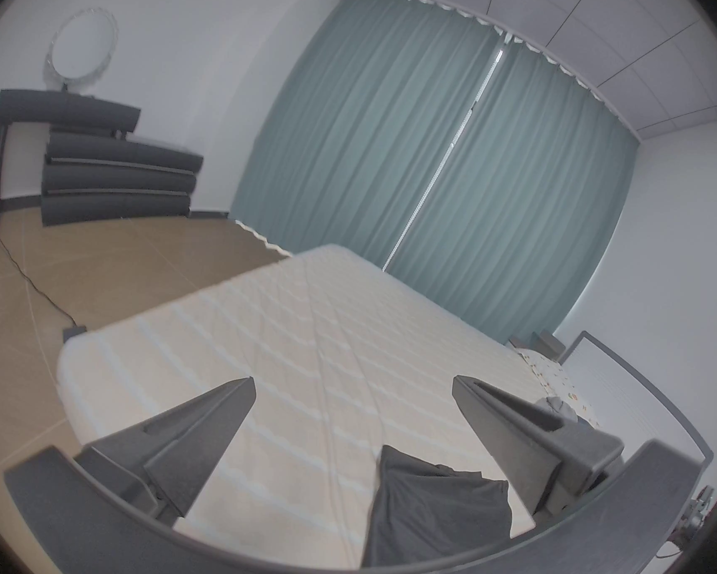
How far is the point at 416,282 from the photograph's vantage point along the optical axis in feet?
5.664

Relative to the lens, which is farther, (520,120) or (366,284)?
(520,120)

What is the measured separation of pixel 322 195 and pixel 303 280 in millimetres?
1236

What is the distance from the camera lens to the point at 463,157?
1.389m

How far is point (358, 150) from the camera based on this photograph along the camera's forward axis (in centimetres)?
154.3

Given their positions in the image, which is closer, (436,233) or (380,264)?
(436,233)

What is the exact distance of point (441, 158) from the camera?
1.429 meters

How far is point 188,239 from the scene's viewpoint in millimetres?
1311

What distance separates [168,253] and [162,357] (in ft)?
4.061

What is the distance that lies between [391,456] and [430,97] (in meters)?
2.089

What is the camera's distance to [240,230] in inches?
76.90

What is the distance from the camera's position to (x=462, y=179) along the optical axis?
144.0 centimetres

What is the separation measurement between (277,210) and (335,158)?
705 millimetres

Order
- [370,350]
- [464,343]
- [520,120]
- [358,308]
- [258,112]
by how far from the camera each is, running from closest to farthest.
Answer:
[370,350] < [358,308] < [464,343] < [520,120] < [258,112]

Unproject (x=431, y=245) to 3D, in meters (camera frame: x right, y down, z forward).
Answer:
(0.570, -0.323, 1.630)

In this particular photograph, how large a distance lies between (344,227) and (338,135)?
0.782 m

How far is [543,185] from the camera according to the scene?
1286mm

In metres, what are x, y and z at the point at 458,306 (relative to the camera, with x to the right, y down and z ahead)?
(0.829, 0.167, 1.703)

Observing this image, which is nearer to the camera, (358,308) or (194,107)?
(358,308)

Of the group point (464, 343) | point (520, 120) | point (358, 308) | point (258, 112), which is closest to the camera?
point (358, 308)

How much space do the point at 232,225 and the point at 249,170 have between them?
1.914 ft

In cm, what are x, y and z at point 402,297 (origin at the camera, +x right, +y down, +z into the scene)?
(23.5, 5.8, 113.8)

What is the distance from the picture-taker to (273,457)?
0.238 metres
